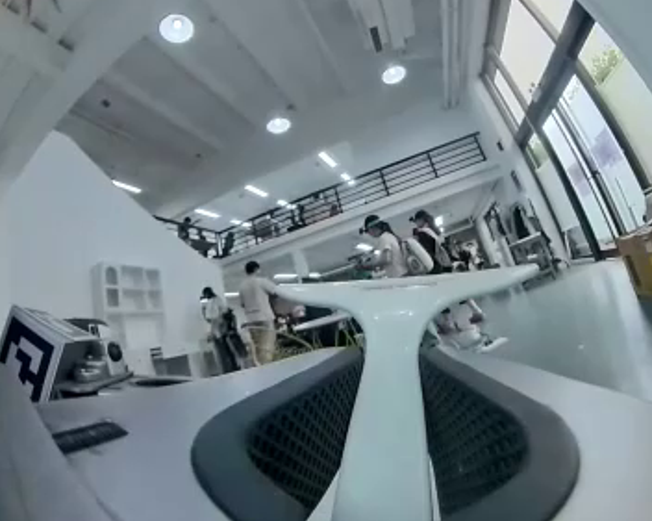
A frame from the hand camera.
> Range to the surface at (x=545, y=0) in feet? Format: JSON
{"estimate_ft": 5.5}
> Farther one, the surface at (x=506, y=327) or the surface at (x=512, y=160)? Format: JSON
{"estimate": "surface at (x=512, y=160)"}
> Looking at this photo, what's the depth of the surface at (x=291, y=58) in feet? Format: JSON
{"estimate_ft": 15.7}
